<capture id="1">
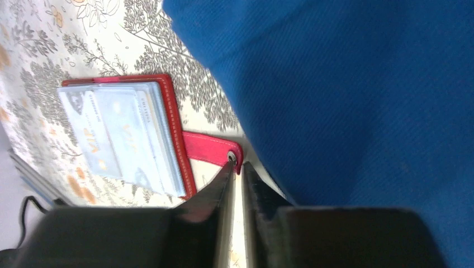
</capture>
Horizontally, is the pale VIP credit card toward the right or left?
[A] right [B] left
B
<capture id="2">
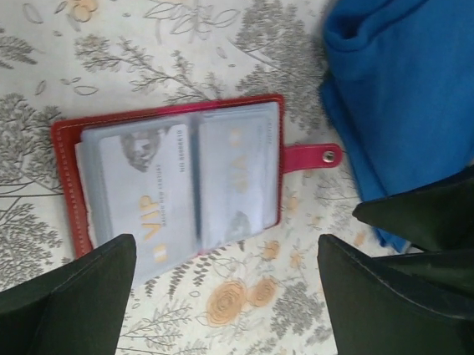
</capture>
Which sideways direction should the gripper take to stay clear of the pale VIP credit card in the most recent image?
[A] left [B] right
B
